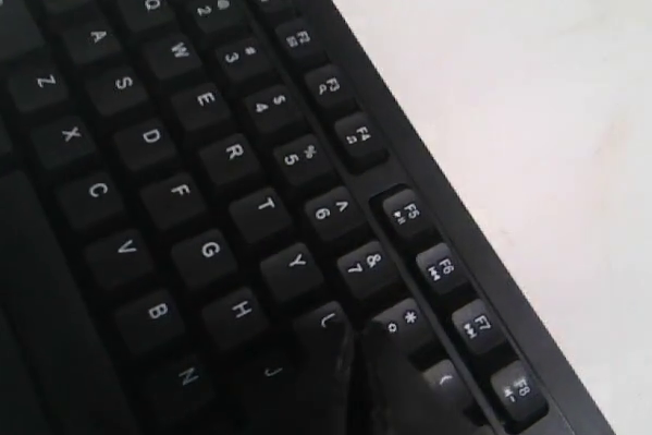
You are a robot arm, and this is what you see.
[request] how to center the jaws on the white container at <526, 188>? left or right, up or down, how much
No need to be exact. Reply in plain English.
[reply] I can't spot any white container.
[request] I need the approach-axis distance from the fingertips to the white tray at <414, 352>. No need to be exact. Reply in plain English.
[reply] I can't see the white tray here.
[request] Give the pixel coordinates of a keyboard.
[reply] <175, 185>
